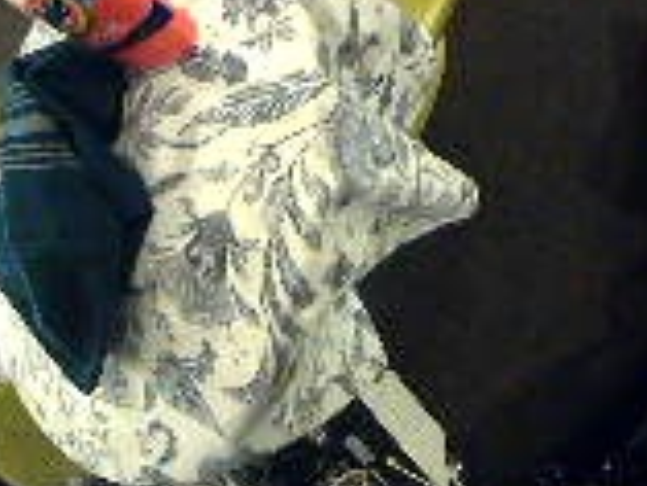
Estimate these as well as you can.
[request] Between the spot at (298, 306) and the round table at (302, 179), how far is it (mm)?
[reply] 80 mm
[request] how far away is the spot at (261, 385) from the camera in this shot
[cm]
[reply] 20.9 cm
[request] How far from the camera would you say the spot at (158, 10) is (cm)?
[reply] 16.1 cm
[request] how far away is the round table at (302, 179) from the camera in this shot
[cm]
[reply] 18.6 cm
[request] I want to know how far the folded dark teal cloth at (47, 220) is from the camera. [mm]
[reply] 168 mm
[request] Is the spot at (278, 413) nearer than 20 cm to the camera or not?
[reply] no
